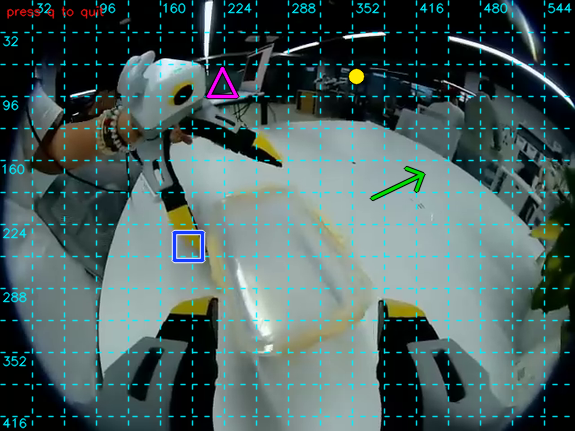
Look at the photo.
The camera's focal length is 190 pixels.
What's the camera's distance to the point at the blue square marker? 9.7 inches
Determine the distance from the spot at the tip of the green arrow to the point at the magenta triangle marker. 222.0 inches
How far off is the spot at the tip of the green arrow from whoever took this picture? 18.7 inches
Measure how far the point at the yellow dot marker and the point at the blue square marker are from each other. 227.8 inches
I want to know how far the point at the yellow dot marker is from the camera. 157.9 inches
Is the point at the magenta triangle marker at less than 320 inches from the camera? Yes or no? yes
